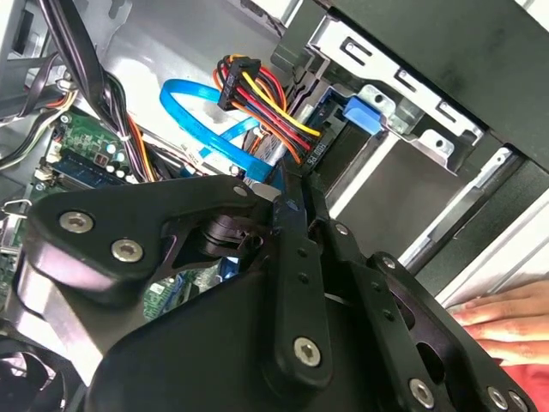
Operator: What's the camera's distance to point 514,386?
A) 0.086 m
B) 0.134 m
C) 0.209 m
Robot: A
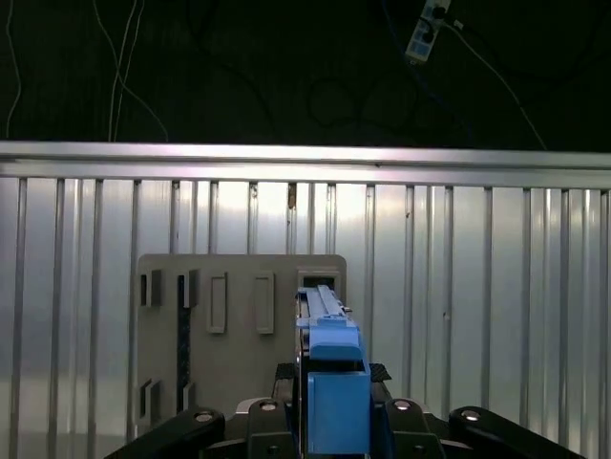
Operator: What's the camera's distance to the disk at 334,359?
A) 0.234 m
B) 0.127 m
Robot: B
